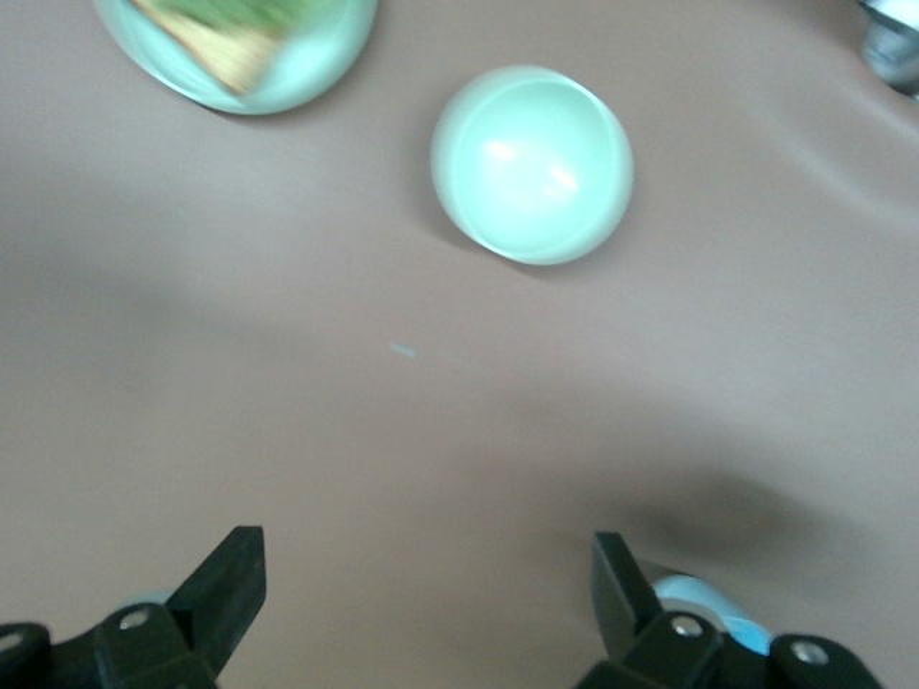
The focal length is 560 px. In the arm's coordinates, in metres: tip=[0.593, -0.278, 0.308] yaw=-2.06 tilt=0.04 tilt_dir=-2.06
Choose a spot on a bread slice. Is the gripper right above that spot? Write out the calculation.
Bread slice: at (234, 53)
Spot straight below the gripper: (438, 390)
Gap right in the picture ~ -0.151 m
Gap up in the picture ~ 0.270 m
Picture right, in the arm's axes = (cos(yaw), sin(yaw)) = (cos(-2.06), sin(-2.06)) = (-0.470, -0.883)
Picture up, in the arm's axes = (-sin(yaw), cos(yaw)) = (0.883, -0.470)
Move = gap right * picture right + gap up * picture up = -0.151 * (-0.470, -0.883) + 0.270 * (0.883, -0.470) = (0.309, 0.006) m
Target = tip + move = (0.593, -0.278) + (0.309, 0.006) = (0.902, -0.272) m
Length of the move = sqrt(0.309**2 + 0.006**2) = 0.309 m
Lined up (within 0.02 m)? 0.309 >= 0.02, so no
